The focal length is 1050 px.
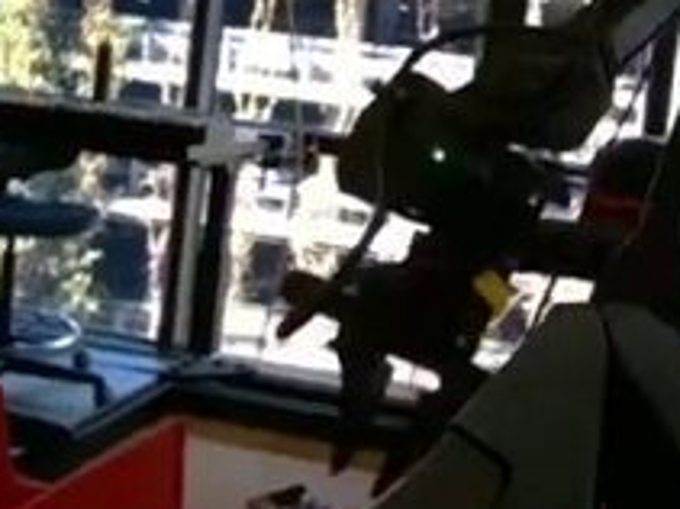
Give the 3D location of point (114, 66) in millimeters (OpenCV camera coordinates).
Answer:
(-747, -642, 3608)

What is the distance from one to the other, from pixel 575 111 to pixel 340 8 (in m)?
2.90

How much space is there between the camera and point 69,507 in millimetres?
465

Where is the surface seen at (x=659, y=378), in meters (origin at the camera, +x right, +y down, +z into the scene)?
(0.026, 0.010, 0.083)

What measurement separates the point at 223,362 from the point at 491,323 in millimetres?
424

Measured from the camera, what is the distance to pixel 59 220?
3.48 meters

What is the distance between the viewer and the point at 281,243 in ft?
11.61

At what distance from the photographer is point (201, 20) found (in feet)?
11.52

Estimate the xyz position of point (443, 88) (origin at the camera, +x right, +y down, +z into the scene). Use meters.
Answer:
(0.057, -0.091, 0.564)

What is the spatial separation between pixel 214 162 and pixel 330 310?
1.67 m

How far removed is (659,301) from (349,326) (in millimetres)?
240

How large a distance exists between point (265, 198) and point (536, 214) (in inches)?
116.39

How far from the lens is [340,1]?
338.6 cm

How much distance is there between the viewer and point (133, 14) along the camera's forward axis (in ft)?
11.72

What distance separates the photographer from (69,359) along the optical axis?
357.4 cm

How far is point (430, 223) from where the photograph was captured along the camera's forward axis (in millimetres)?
573

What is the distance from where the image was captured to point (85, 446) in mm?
769

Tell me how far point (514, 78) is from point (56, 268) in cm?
327.8
